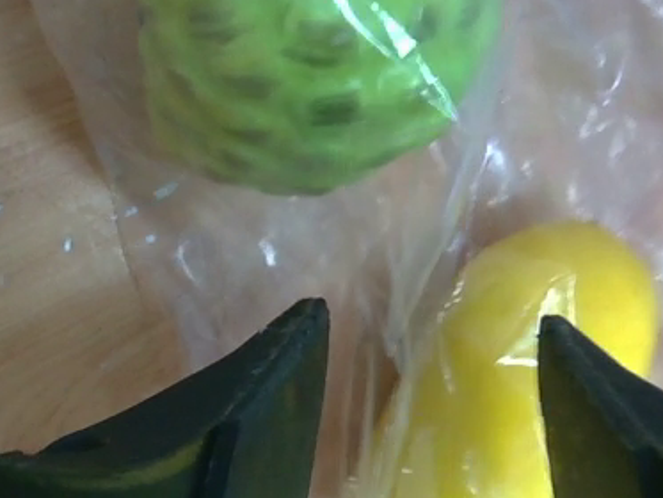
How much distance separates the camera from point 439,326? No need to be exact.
Point 439,326 lies at roughly 19 cm from the camera.
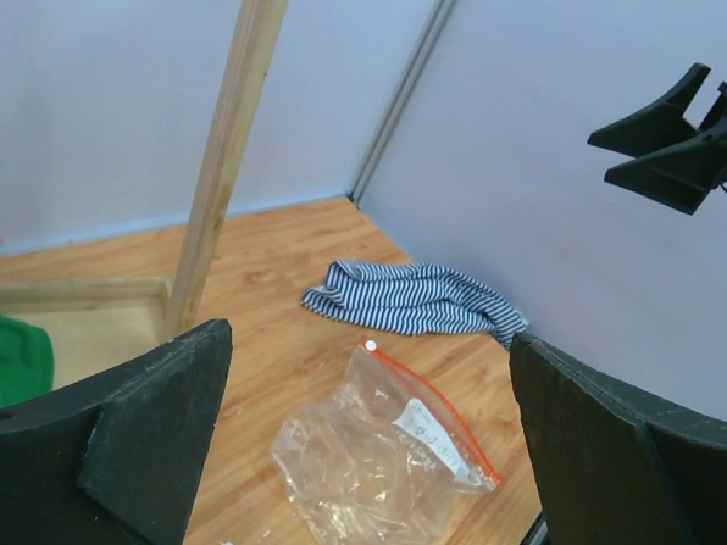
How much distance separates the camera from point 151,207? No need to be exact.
Point 151,207 lies at roughly 78 cm from the camera.
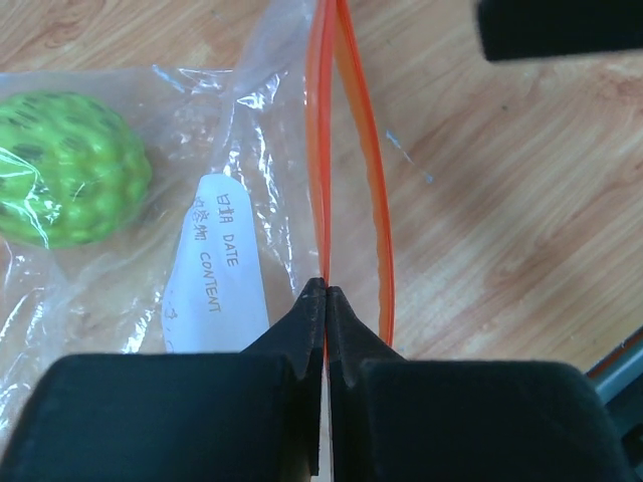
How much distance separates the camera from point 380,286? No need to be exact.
Point 380,286 lies at roughly 23 cm from the camera.
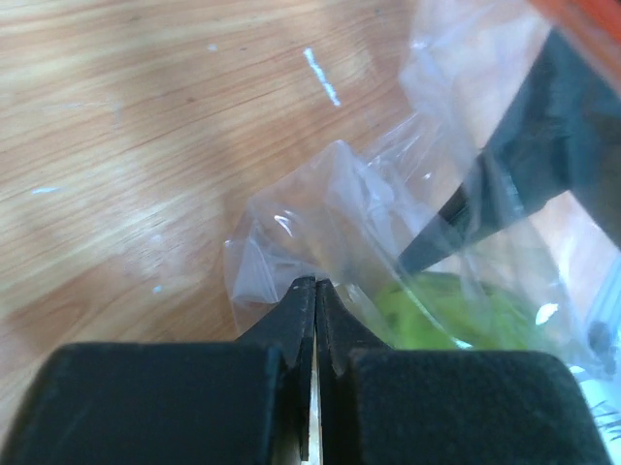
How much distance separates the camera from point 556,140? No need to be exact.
Point 556,140 lies at roughly 12 cm from the camera.
